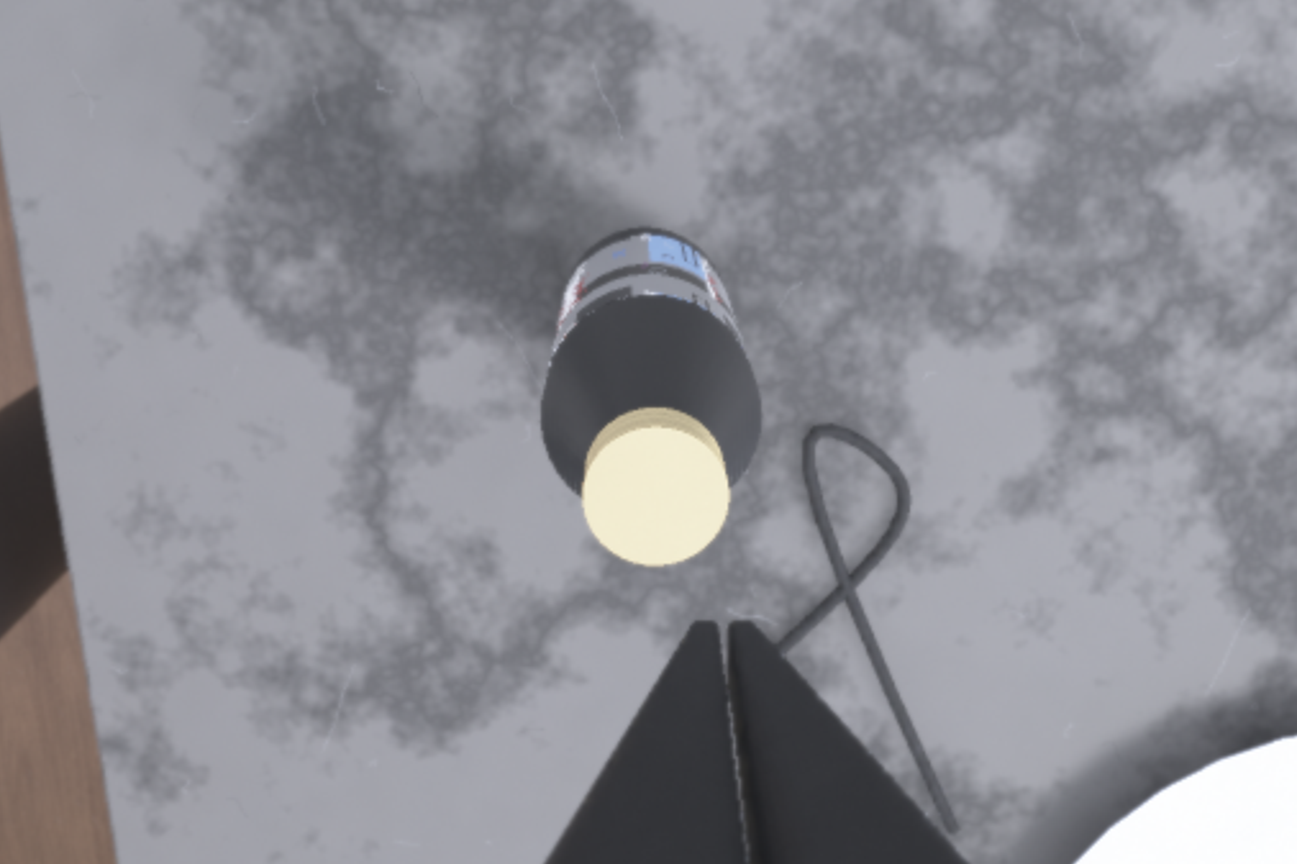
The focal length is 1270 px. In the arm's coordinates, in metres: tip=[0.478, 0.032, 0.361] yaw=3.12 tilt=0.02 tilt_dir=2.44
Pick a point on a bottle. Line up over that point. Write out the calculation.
Bottle: at (649, 396)
Where the gripper would land: (658, 218)
Error right in the image: about -0.005 m
Error up in the image: about -0.015 m
Image right, in the arm's axes = (cos(yaw), sin(yaw)) = (cos(3.12), sin(3.12)) = (-1.000, 0.022)
Image up, in the arm's axes = (-sin(yaw), cos(yaw)) = (-0.022, -1.000)
Move = error right * image right + error up * image up = -0.005 * (-1.000, 0.022) + (-0.015) * (-0.022, -1.000) = (0.005, 0.015) m
New position = tip + move = (0.478, 0.032) + (0.005, 0.015) = (0.483, 0.047) m
Length of the move = sqrt(0.005^2 + 0.015^2) = 0.016 m
Already lined up (within 0.02 m)? 0.016 < 0.02, so yes
